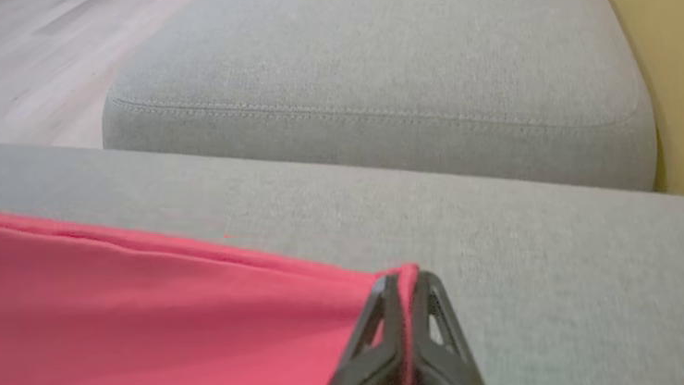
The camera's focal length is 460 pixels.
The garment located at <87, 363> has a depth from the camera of 17.2 centimetres.
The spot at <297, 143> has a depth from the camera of 42.0 centimetres.
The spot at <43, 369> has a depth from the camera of 17.4 centimetres.
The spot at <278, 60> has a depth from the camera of 45.0 centimetres.
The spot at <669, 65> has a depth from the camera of 40.8 centimetres.
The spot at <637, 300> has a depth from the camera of 18.0 centimetres.
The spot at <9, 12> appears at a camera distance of 182.1 centimetres.
